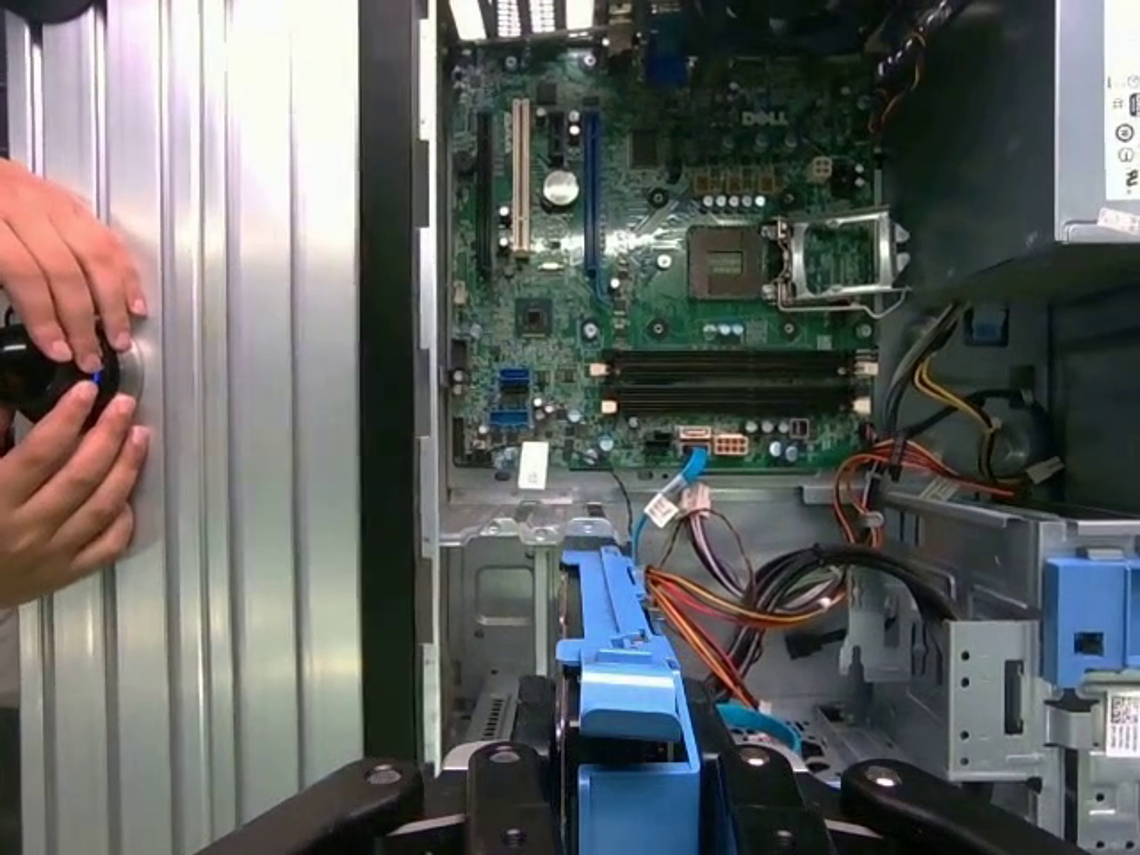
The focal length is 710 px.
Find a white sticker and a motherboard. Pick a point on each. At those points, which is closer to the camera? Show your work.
White sticker: at (537, 453), depth ≈ 35.1 cm
Motherboard: at (627, 203), depth ≈ 40.5 cm
Depths: 35.1 < 40.5
Closer to the camera: white sticker
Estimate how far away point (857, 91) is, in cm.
40.1
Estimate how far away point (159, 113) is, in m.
0.425
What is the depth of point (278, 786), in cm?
43.1
